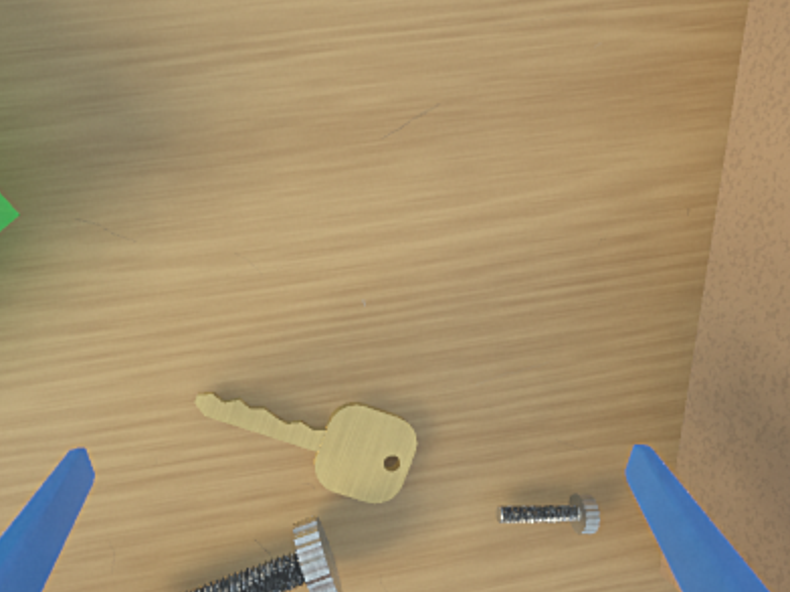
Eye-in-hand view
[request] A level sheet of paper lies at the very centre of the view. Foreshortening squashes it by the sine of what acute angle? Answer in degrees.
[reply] approximately 79 deg
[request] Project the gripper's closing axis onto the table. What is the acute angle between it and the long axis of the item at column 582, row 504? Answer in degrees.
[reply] approximately 2 deg
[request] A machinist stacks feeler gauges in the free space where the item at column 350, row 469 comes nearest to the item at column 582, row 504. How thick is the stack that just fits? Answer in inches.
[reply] approximately 0.9 inches
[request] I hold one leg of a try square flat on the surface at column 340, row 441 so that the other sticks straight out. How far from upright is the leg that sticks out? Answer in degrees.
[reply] approximately 0 deg
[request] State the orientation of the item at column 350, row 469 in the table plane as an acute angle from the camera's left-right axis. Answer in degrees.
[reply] approximately 21 deg
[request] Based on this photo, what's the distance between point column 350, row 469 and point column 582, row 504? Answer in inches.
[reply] approximately 2.2 inches
